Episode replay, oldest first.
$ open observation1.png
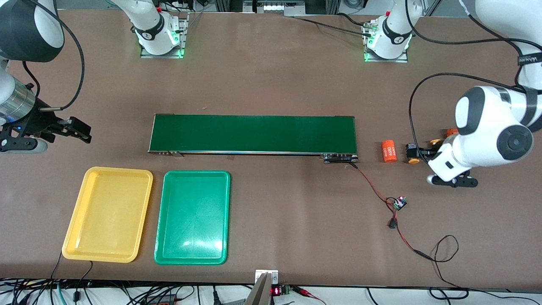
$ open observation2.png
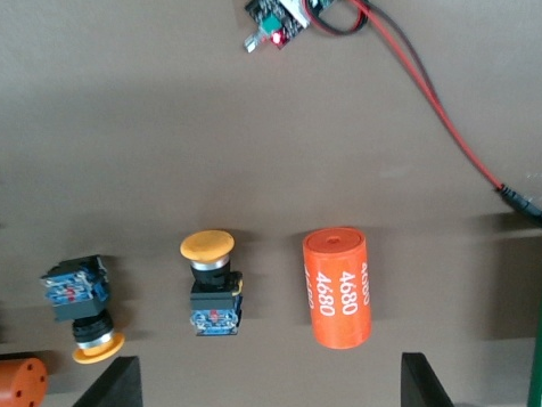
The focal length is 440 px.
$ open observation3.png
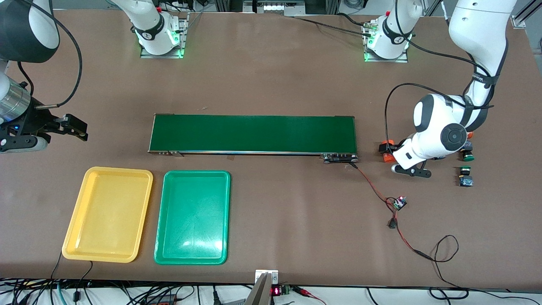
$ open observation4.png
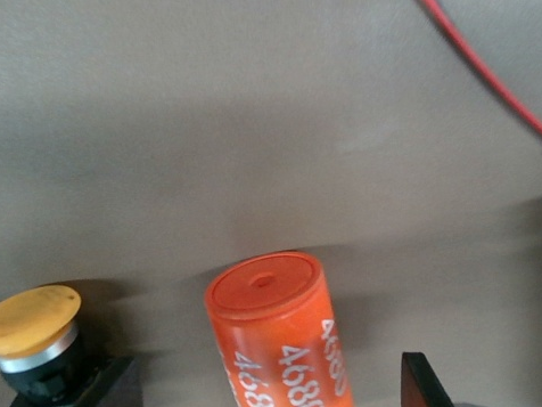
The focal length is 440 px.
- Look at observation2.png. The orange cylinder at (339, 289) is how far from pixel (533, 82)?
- 19.8 centimetres
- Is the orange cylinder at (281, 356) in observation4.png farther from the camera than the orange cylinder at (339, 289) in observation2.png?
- no
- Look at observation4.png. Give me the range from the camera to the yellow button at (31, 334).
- 16.8 centimetres
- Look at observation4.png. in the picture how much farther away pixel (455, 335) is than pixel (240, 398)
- 3.3 centimetres
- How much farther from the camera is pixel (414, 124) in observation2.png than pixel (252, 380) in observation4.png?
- 14.9 centimetres
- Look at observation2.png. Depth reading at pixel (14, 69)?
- 31.4 centimetres
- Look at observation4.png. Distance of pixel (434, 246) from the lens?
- 18.8 centimetres
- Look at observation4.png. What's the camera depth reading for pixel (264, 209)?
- 18.3 centimetres
